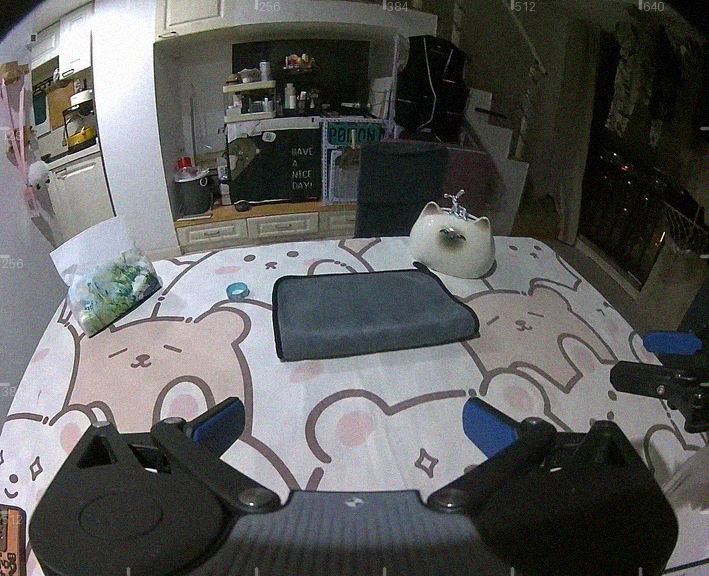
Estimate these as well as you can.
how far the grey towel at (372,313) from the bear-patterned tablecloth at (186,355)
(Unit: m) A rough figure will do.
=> 0.29 meters
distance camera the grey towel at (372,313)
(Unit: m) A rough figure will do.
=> 0.51 meters
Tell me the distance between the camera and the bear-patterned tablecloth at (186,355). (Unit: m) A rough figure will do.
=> 0.44 meters
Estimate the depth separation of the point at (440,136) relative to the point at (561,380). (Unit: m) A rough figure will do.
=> 1.44 meters
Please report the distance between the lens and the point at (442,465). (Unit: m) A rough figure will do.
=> 0.34 meters
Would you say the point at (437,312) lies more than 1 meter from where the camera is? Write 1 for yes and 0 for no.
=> 0
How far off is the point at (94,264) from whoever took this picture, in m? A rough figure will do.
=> 0.44 meters
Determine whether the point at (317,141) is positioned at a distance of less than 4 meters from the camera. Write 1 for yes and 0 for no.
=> 1
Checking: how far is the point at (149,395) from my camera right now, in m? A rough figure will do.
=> 0.38 meters
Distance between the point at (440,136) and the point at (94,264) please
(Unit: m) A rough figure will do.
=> 2.09 meters
